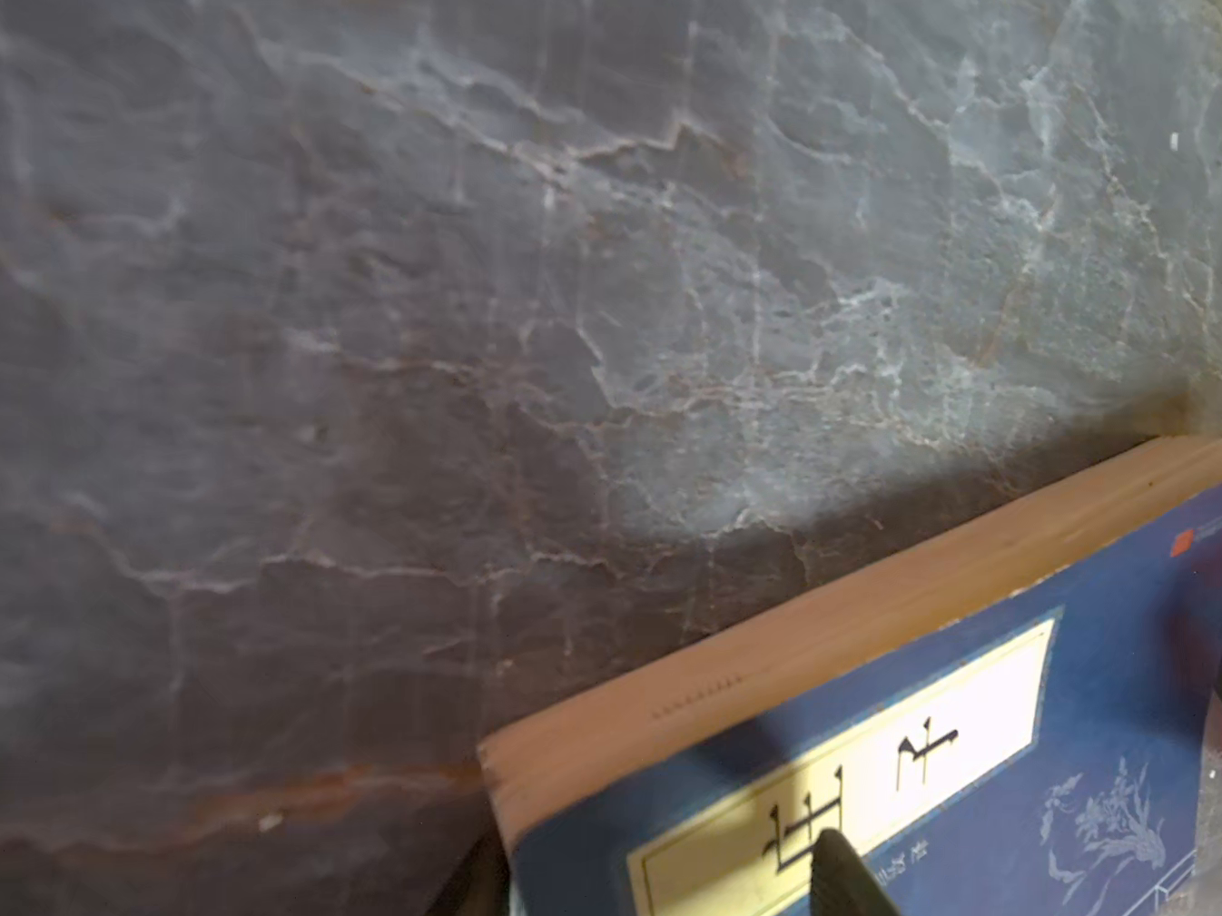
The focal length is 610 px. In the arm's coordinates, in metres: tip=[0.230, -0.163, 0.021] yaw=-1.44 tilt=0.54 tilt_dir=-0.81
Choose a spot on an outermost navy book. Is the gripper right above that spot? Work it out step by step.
Outermost navy book: at (998, 757)
Going straight down, the gripper lands at: (656, 871)
Offset right in the picture ≈ 0.074 m
Offset up in the picture ≈ 0.001 m
Picture right, in the arm's axes = (cos(yaw), sin(yaw)) = (cos(-1.44), sin(-1.44)) = (0.130, -0.991)
Picture up, in the arm's axes = (-sin(yaw), cos(yaw)) = (0.991, 0.130)
Move = offset right × picture right + offset up × picture up = 0.074 × (0.130, -0.991) + 0.001 × (0.991, 0.130) = (0.011, -0.073) m
Goal = tip + move = (0.230, -0.163) + (0.011, -0.073) = (0.241, -0.236) m
Length of the move = √(0.011² + (-0.073)²) = 0.074 m
Lined up (within 0.02 m)? 0.074 ≥ 0.02, so no
